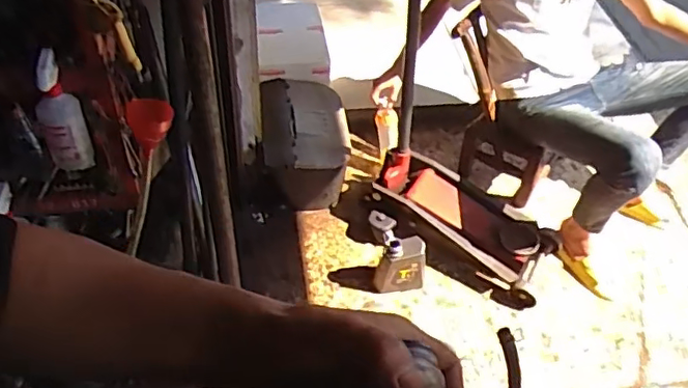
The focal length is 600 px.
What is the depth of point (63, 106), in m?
1.016
